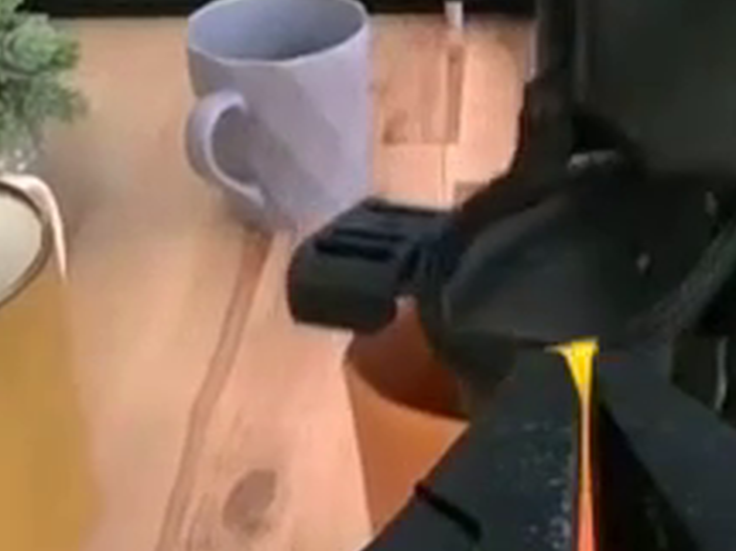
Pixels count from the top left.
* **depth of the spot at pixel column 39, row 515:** 15.4 in
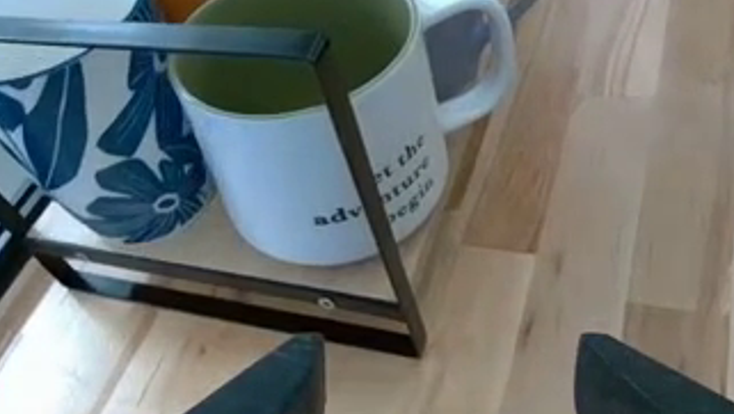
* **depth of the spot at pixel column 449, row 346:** 13.0 in
